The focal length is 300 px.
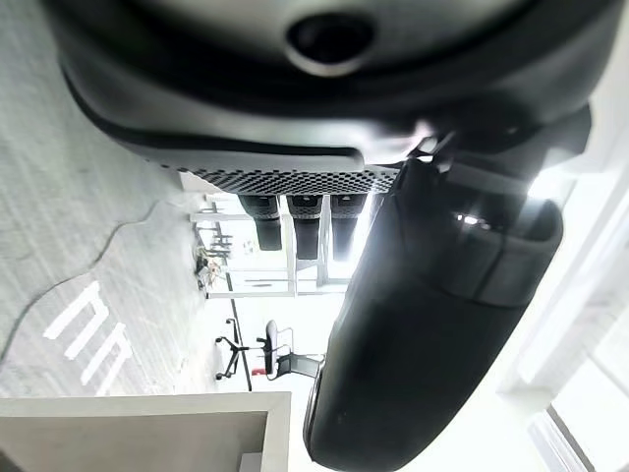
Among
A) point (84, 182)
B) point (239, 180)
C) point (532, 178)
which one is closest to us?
point (532, 178)

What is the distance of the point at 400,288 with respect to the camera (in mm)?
65

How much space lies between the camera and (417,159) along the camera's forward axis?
0.07 meters

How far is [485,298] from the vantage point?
0.06 metres

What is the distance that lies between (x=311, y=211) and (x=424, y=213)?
99 mm

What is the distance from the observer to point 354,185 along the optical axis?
0.10 m

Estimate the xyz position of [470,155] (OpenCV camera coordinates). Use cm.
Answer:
(2.9, -1.9, 6.1)

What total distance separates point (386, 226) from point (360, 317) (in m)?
0.02

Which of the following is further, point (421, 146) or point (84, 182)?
point (84, 182)

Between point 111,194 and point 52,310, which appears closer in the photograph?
point 52,310

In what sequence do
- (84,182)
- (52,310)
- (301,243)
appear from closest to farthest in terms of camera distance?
(301,243) < (52,310) < (84,182)

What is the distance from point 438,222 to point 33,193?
1171mm

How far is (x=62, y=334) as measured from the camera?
0.92m

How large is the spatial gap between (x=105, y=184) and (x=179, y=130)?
1.38 metres

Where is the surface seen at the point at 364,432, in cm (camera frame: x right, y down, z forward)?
(0.9, 4.9, 7.9)

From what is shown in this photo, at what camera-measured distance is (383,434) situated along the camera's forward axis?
0.258ft

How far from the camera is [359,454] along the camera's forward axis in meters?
0.08

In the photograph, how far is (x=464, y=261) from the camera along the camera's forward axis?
6.2 centimetres

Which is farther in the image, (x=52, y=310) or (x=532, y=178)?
(x=52, y=310)

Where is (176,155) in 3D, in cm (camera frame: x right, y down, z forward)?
(-3.8, -2.3, 7.4)

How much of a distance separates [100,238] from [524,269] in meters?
1.37

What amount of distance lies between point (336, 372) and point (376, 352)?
14 millimetres

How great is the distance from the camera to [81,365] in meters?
0.99
